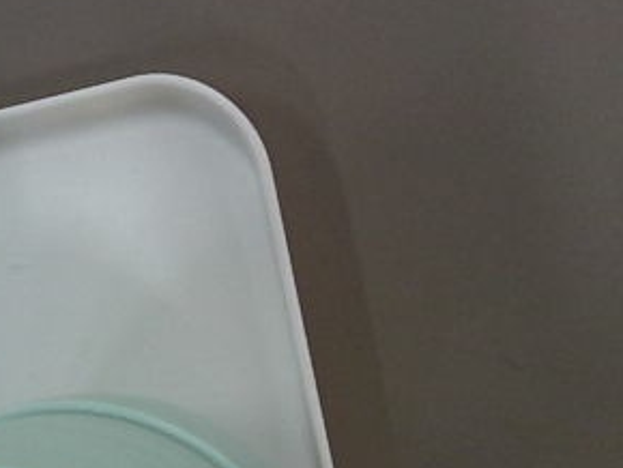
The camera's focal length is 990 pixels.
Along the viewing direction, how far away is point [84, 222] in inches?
12.0 inches

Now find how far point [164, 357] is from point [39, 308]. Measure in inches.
1.7 inches

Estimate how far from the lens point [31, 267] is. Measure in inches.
12.3 inches

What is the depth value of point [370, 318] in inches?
11.6 inches

